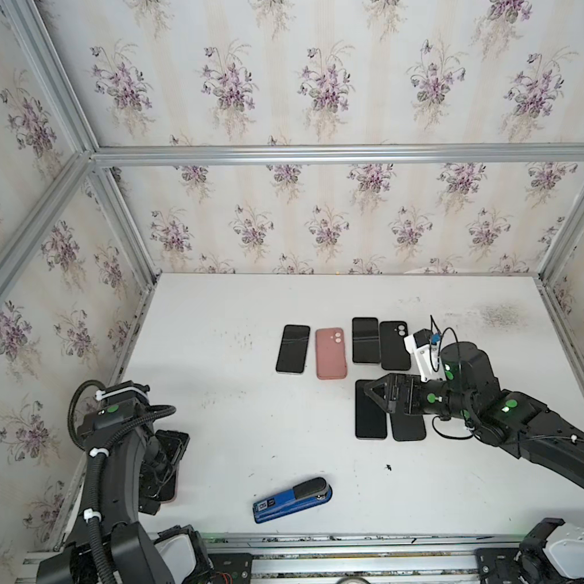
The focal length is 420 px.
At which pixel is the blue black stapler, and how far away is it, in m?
(316, 490), 0.792 m
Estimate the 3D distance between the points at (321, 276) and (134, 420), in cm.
78.9
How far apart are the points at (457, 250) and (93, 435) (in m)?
1.029
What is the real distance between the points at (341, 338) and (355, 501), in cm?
40.4
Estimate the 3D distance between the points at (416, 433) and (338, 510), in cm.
23.4
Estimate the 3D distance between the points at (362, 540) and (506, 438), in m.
0.397
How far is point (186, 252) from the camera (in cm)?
121.9
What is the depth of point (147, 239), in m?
1.189
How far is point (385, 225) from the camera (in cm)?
118.4
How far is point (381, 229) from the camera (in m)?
1.195
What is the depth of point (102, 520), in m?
0.427
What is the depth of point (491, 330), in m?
1.126
